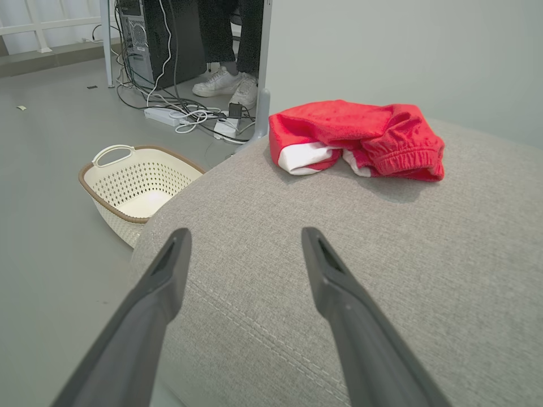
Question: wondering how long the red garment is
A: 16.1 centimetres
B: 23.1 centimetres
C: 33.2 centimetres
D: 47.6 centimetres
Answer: A: 16.1 centimetres

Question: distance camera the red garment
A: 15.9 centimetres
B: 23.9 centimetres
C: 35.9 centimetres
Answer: B: 23.9 centimetres

